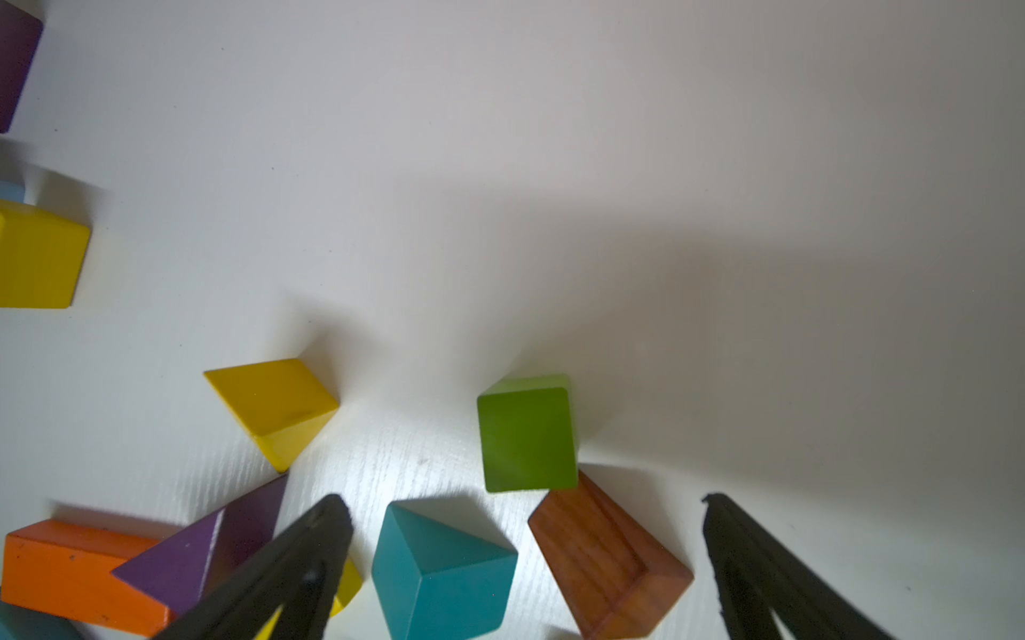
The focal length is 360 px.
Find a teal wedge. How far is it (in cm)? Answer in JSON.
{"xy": [444, 572], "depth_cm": 12.4}
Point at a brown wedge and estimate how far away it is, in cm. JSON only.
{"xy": [609, 558], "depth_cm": 11.9}
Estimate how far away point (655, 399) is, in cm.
14.0
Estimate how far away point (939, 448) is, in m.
0.127
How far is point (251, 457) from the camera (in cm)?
16.0
